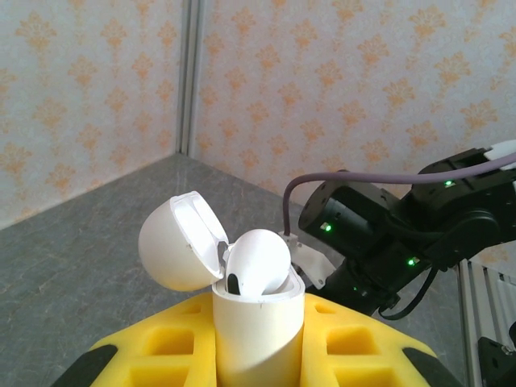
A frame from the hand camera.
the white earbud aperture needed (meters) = 0.014
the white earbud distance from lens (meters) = 0.070
